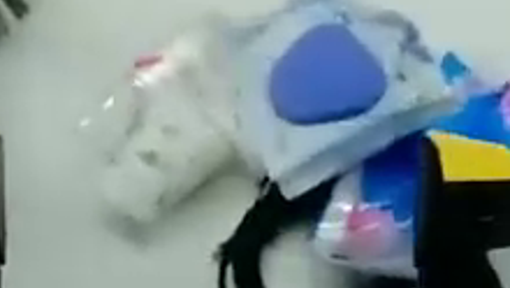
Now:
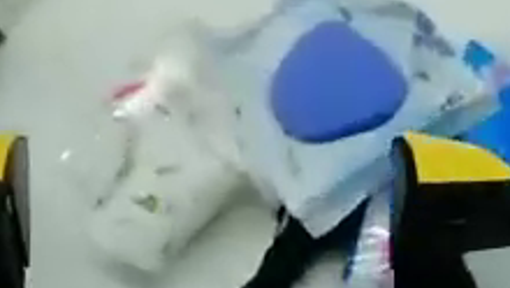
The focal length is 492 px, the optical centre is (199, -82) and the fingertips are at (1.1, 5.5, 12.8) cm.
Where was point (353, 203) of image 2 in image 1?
[323, 177]
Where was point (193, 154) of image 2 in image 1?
[196, 122]
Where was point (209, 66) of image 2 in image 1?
[219, 51]
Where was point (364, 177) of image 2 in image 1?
[336, 157]
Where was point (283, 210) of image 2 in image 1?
[267, 179]
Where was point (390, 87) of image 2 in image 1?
[374, 84]
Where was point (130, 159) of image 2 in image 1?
[140, 120]
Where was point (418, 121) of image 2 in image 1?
[389, 114]
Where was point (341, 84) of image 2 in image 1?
[332, 78]
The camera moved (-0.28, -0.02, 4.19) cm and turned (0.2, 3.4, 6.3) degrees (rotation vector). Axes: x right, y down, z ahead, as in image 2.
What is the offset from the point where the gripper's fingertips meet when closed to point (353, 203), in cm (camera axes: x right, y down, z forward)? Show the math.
In image 1: (323, 177)
Lens distortion: too large to triangulate
Depth: about 18.3 cm
Right of the camera: about 6.8 cm
Down from the camera: about 12.6 cm
Offset = (right, down, depth) - fingertips = (6.8, 12.6, 18.3) - (1.1, 5.5, 12.8) = (5.7, 7.1, 5.5) cm
Between the fingers? no
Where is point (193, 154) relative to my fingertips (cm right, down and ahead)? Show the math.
In image 1: (196, 122)
Lens distortion: too large to triangulate
Depth: about 24.2 cm
Right of the camera: about -0.3 cm
Down from the camera: about 12.6 cm
Offset = (right, down, depth) - fingertips = (-0.3, 12.6, 24.2) - (1.1, 5.5, 12.8) = (-1.4, 7.1, 11.4) cm
Between the fingers? no
